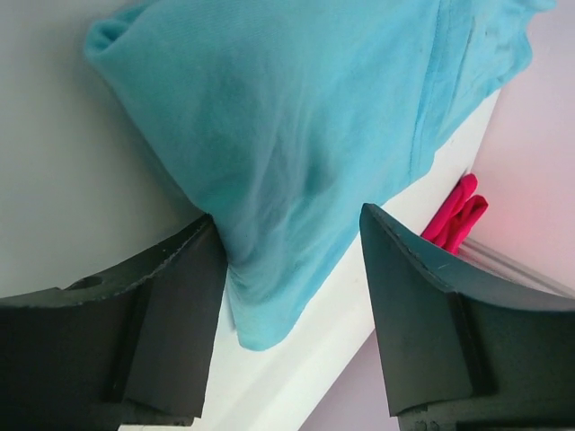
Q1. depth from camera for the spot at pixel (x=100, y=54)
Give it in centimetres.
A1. 8.4cm.

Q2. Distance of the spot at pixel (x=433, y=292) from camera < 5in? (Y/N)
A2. Y.

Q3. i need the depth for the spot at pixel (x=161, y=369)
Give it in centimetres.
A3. 8.4cm.

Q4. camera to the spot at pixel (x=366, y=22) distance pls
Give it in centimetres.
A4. 14.7cm.

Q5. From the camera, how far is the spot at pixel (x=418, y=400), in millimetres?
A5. 84mm.

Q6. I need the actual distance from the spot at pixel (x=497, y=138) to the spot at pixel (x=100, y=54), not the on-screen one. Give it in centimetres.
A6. 56.4cm.

